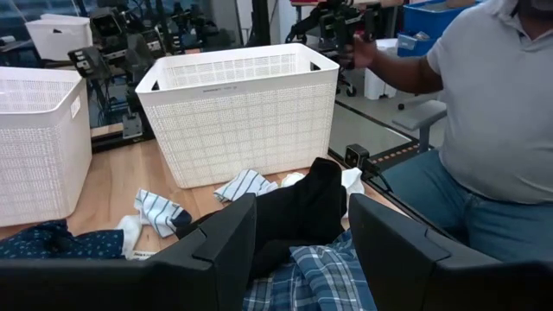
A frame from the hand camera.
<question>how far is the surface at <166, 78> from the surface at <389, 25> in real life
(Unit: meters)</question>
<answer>Around 3.145 meters</answer>
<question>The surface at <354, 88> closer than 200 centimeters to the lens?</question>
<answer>Nope</answer>
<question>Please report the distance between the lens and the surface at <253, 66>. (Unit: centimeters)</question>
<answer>Around 74.6 centimeters</answer>
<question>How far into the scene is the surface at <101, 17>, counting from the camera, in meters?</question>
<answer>Around 0.560 meters</answer>
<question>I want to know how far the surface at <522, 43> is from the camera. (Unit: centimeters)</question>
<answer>Around 49.2 centimeters</answer>
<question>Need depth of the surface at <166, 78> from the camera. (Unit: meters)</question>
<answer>Around 0.705 meters</answer>
